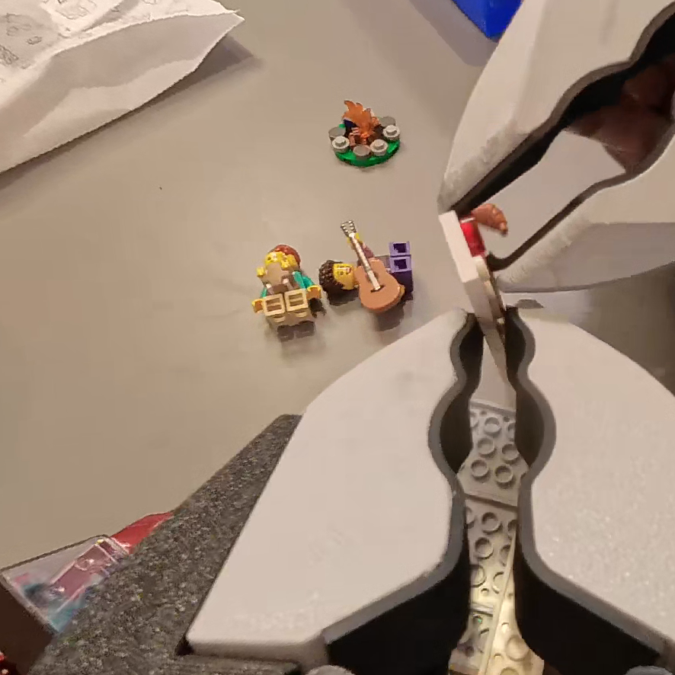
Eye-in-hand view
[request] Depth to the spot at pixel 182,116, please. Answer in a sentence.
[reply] I'd estimate 333 mm.
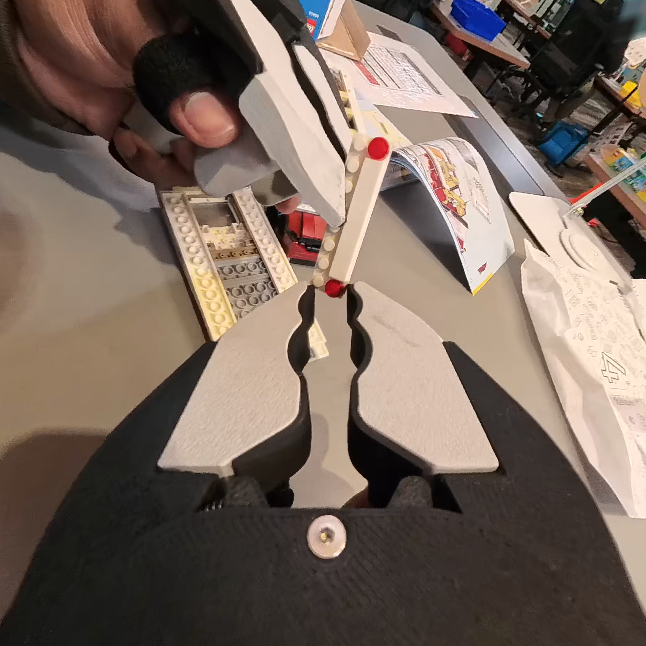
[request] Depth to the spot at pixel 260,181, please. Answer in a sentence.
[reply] I'd estimate 172 mm.
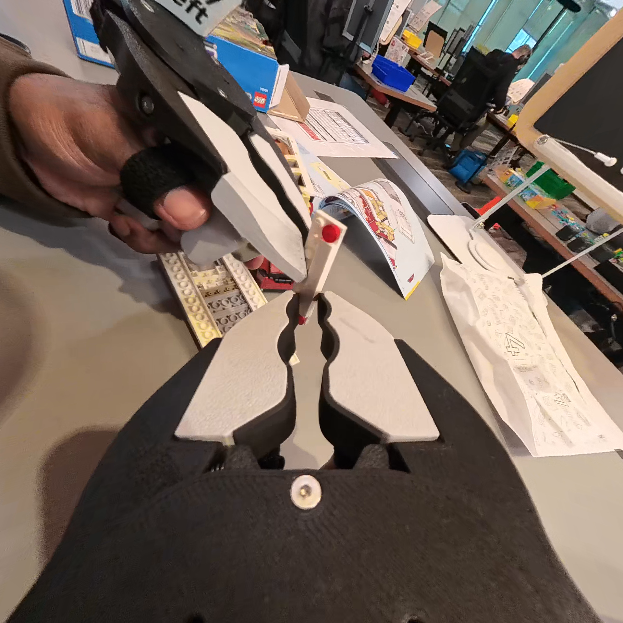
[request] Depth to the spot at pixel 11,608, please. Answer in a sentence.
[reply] I'd estimate 110 mm.
